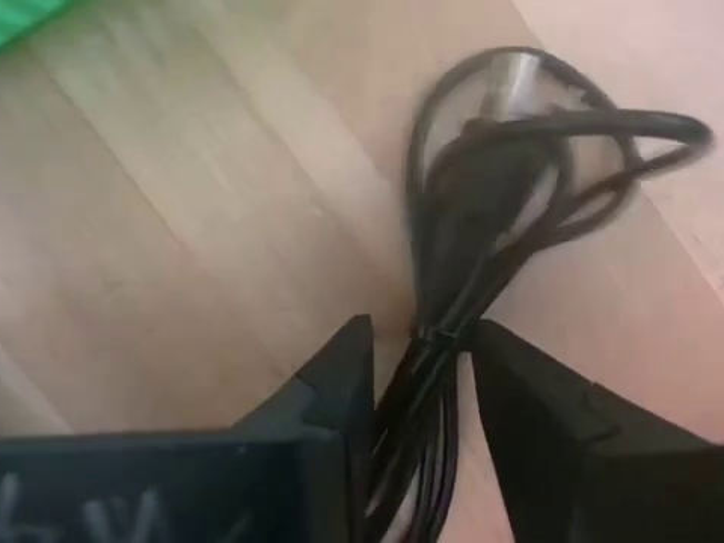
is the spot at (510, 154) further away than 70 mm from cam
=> Yes.
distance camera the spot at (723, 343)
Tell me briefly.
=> The spot at (723, 343) is at a depth of 111 mm.
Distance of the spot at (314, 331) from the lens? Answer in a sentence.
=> Looking through the camera, the spot at (314, 331) is about 113 mm away.
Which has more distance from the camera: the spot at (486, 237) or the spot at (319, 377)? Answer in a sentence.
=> In terms of distance to the camera, between the spot at (319, 377) and the spot at (486, 237) the larger belongs to the spot at (486, 237).
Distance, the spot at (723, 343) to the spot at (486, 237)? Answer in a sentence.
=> In the real scene, the spot at (723, 343) and the spot at (486, 237) are separated by 63 mm, point to point.
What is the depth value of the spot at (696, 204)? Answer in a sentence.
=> Measured from the camera, the spot at (696, 204) is 109 mm away.
